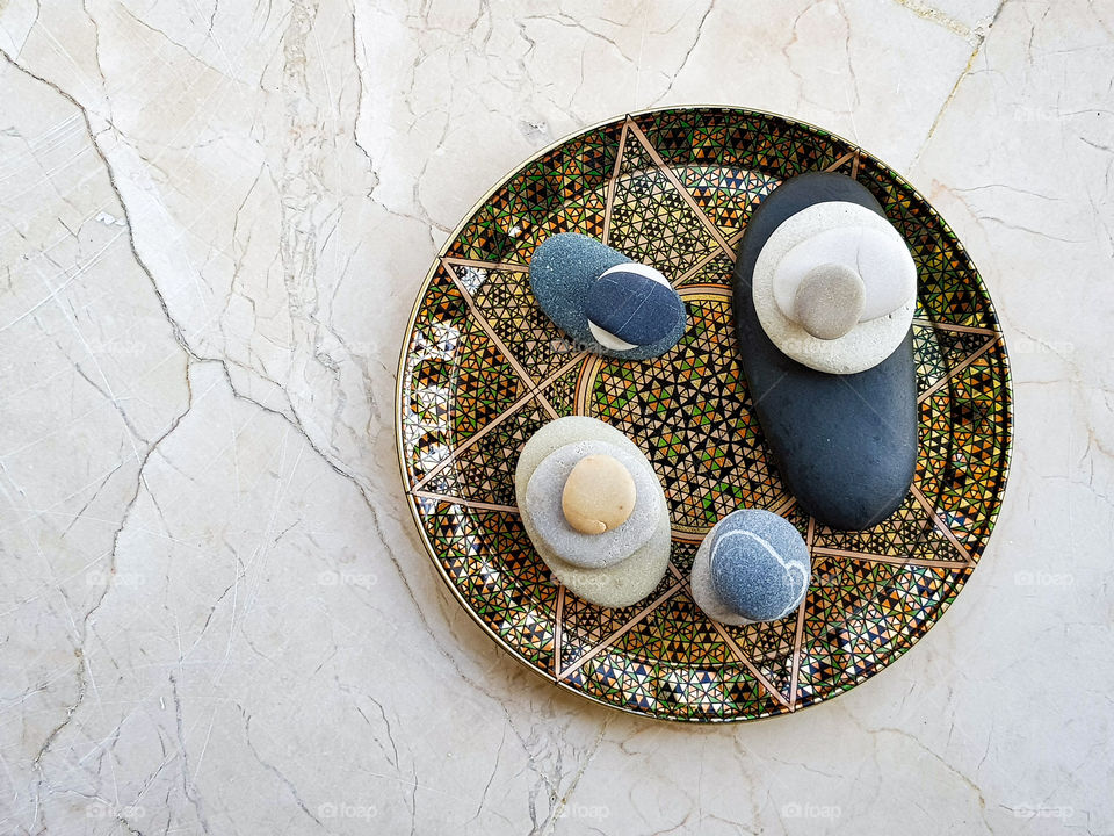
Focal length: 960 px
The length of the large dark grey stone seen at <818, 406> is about 12.1 centimeters.
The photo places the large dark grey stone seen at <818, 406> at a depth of 33.6 centimeters.
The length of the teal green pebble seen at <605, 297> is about 5.9 centimeters.
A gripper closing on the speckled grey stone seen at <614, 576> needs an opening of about 4.9 centimeters.
